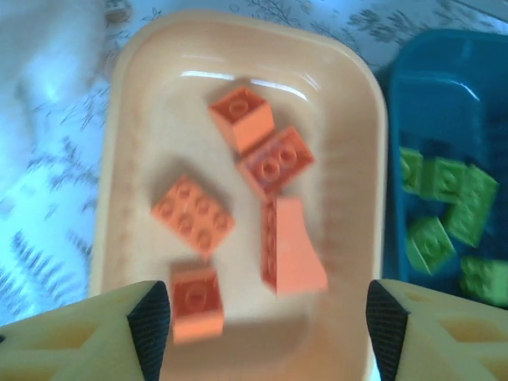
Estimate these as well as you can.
Input: Does moving the light green lego near [430, 249] a short way to the left in the image take it farther from the orange brick near [186, 209]?
[A] no
[B] yes
Output: [A]
Input: Claim one: the orange brick near [186, 209] sits left of the light green lego near [430, 249]. Claim two: the orange brick near [186, 209] sits right of the light green lego near [430, 249]. Which claim is true, the second claim or the first claim?
[A] the first claim
[B] the second claim
Output: [A]
